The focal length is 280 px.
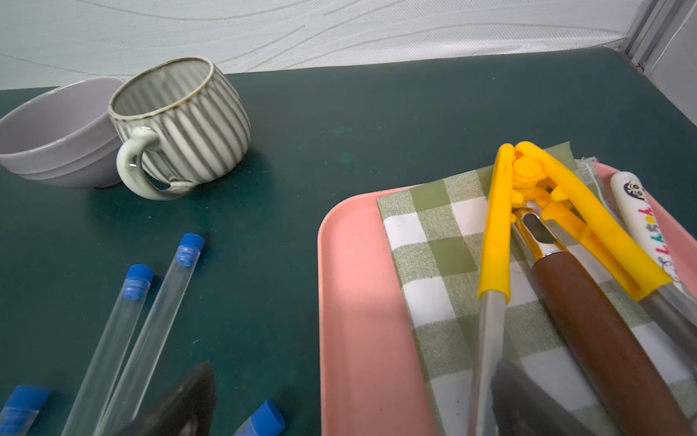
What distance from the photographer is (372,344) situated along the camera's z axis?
164 millimetres

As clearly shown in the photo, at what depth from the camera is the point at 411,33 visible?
1.243 feet

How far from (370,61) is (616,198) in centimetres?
32.4

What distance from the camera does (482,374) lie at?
0.385 feet

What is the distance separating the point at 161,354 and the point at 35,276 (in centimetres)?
15.1

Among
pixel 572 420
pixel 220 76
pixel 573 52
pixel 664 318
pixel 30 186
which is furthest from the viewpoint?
pixel 573 52

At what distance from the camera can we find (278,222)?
235mm

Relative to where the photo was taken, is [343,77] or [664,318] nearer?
[664,318]

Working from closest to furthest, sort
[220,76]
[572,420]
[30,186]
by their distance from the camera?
1. [572,420]
2. [220,76]
3. [30,186]

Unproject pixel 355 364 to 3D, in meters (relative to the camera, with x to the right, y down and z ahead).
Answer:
(0.004, 0.078, 0.158)

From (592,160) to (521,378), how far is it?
20.2 cm

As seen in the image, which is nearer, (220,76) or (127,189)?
(220,76)

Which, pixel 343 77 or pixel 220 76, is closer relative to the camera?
pixel 220 76

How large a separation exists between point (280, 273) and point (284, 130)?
6.84 inches

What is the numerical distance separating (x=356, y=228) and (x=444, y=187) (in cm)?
7.2

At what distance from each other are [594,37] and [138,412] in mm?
593

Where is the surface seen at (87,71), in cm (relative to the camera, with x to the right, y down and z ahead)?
(-43.5, -22.7, 46.6)

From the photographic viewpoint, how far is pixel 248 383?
0.535 feet

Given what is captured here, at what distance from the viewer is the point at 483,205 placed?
20.0 centimetres

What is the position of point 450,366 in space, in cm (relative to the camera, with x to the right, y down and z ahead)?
(5.2, 7.1, 14.3)

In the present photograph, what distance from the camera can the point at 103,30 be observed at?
41.7 cm

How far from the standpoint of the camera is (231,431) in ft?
0.492

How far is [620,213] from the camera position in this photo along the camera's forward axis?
18.4cm
